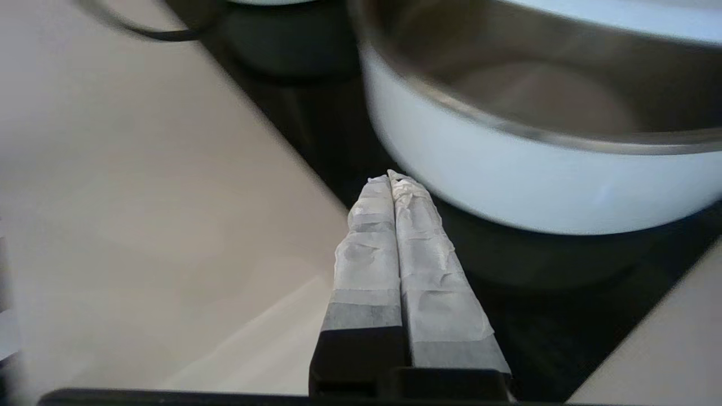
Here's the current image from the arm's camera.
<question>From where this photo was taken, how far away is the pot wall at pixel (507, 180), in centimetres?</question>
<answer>About 23.1 cm.</answer>
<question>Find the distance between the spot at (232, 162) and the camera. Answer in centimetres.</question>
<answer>About 34.4 cm from the camera.</answer>
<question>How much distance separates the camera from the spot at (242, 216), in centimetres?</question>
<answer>It's about 30.8 cm away.</answer>
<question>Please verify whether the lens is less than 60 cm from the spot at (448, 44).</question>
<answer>Yes</answer>
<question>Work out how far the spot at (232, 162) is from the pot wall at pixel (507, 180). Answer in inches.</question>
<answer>Best guess: 9.7 in.</answer>
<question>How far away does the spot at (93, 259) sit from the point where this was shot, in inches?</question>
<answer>Somewhere near 12.2 in.</answer>
